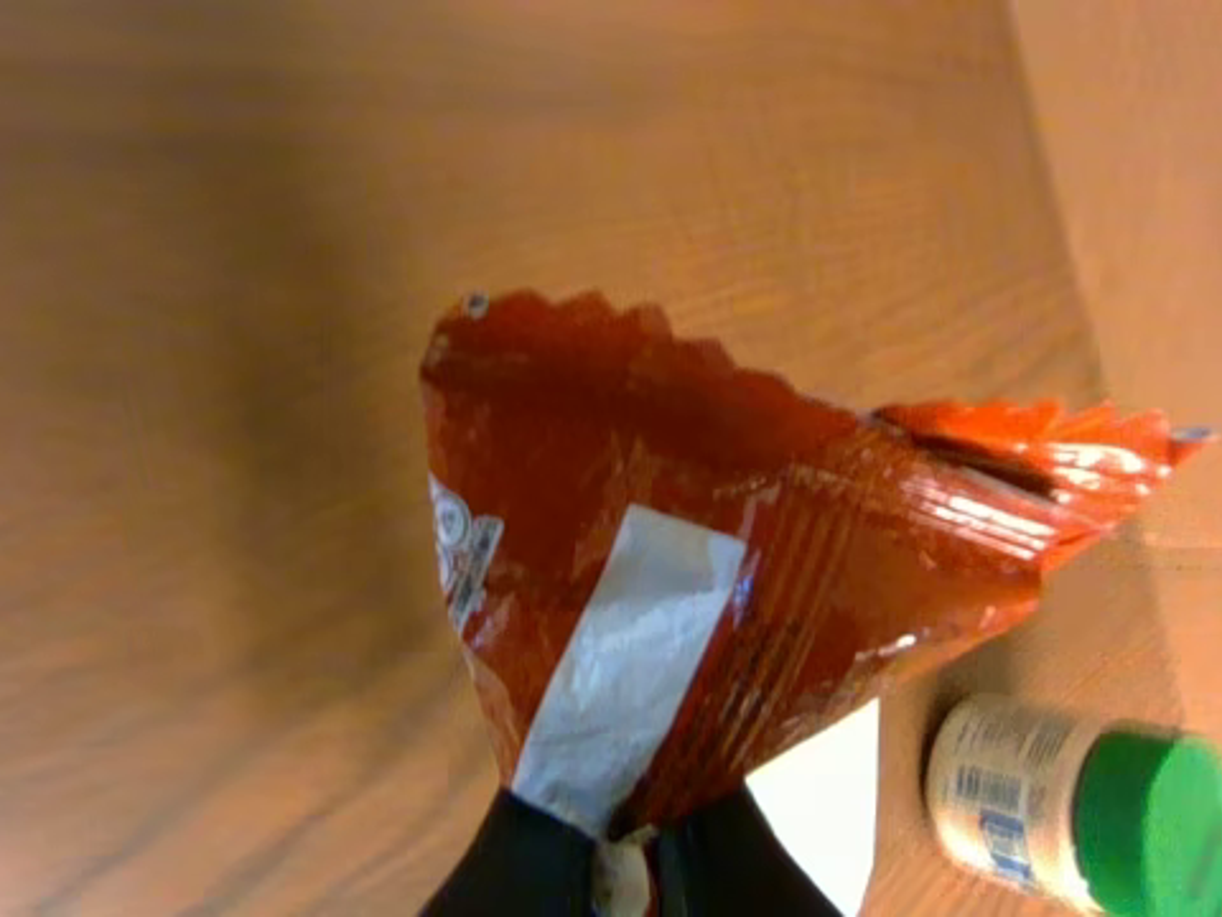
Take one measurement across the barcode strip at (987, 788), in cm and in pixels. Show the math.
Actual size: about 2.5 cm
Opposite edges: (955, 780), (1022, 797)
Apparent size = sqrt((1022 - 955)^2 + (797 - 780)^2) = 69 px
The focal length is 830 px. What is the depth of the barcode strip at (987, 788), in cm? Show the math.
Distance from the camera = focal length * actual size / apparent size = 830 * 2.5 / 69 = 30.1 cm
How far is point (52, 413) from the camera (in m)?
0.189
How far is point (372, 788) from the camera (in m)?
0.222
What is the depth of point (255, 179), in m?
0.218
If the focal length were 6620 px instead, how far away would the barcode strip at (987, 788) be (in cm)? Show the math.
Distance from the camera = focal length * actual size / apparent size = 6620 * 2.5 / 69 = 239.9 cm
